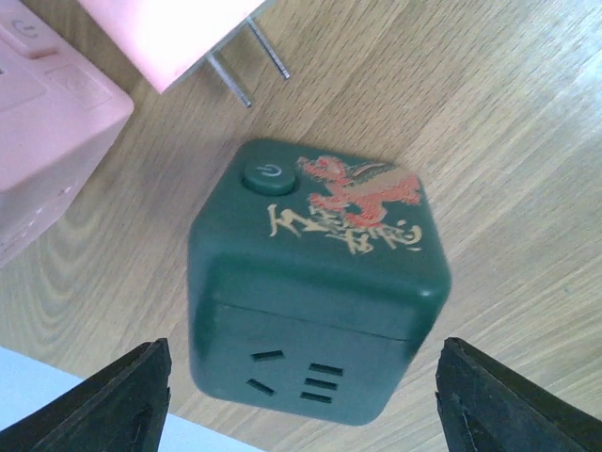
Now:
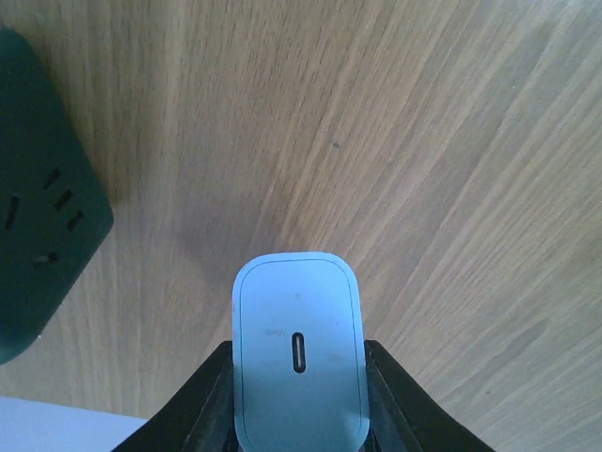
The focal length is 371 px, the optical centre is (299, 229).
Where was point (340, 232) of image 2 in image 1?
[523, 341]
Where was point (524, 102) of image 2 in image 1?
out of view
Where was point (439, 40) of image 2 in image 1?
out of view
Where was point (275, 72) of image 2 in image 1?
[560, 238]
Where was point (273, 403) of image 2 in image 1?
out of view
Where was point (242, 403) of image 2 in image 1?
moved
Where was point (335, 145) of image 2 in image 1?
[565, 289]
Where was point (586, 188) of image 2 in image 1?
out of view
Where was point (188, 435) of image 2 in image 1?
on the gripper
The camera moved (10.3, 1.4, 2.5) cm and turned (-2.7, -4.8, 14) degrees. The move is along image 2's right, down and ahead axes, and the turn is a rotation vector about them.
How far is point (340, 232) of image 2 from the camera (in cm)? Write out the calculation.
In image 1: (523, 341)
Lens distortion: small
Corrected for the turn = (523, 341) rotated by (2.7, 4.8, -14) degrees = (585, 264)
Shift in x = 585 - 340 = 245 px
Pixels from centre = 585 - 299 = 286 px
Depth = (focal length * move right - pixels from centre * move ahead) / shift = (371 * 10.3 - 286 * 2.5) / 245 = (3821.3 - 715) / 245 = 3106.3 / 245 = 12.7 cm
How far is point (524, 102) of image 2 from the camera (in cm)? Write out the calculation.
In image 1: out of view, so can't triangulate
Depth by eye: about 9.4 cm
